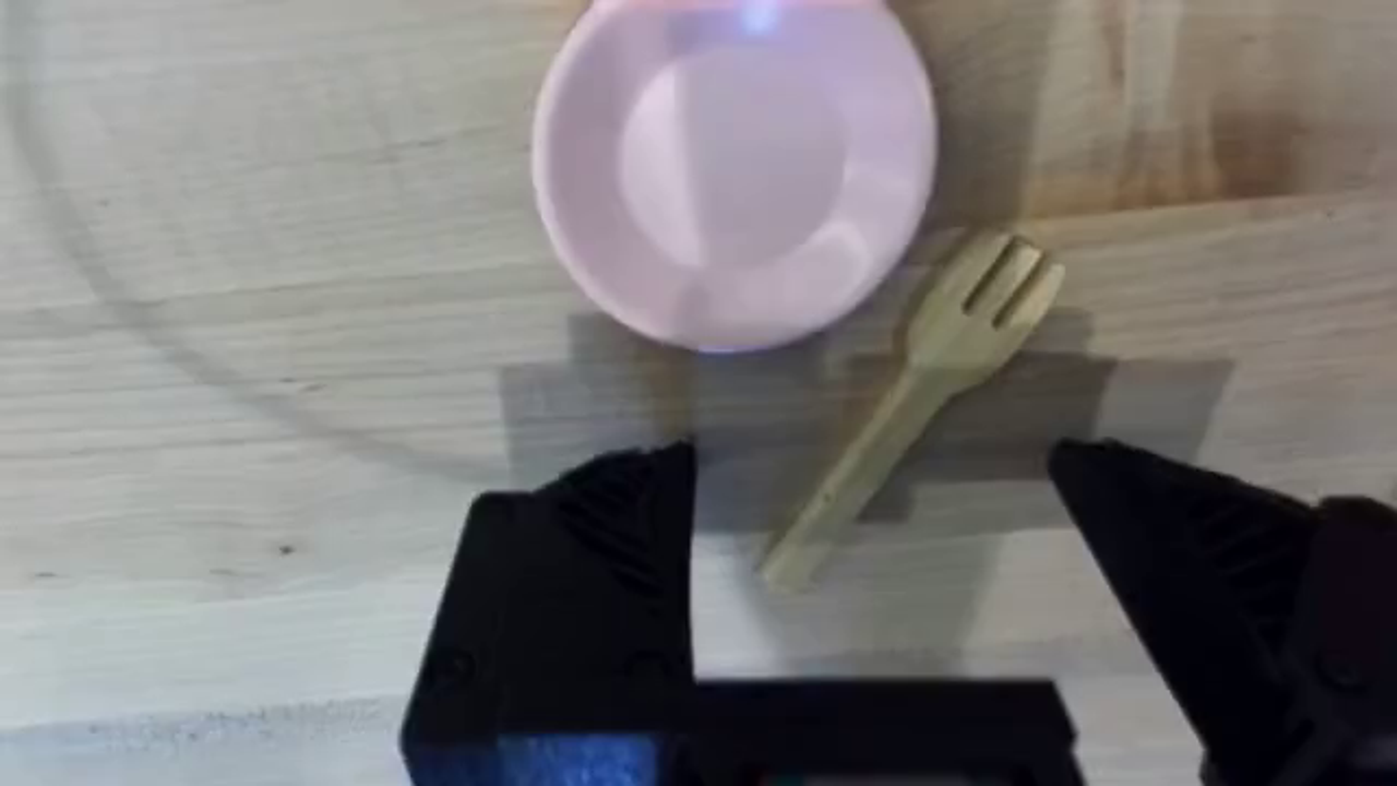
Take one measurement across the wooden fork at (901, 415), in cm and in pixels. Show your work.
Real size: about 11.4 cm
Edges: (773, 586), (1029, 245)
Size in the image = sqrt((1029 - 773)^2 + (586 - 245)^2) = 426 px
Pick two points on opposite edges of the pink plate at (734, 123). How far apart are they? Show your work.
Real size: about 7.9 cm
Edges: (533, 175), (930, 175)
Size in the image = 930 - 533 = 397 px
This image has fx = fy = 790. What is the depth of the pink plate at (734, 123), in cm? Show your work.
Distance from the camera = focal length * real size / size in the image = 790 * 7.9 / 397 = 15.7 cm
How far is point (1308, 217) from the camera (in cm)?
17.9
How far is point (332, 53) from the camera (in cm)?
15.3
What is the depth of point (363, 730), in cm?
25.9
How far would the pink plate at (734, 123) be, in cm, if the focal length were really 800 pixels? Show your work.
Distance from the camera = focal length * real size / size in the image = 800 * 7.9 / 397 = 15.9 cm
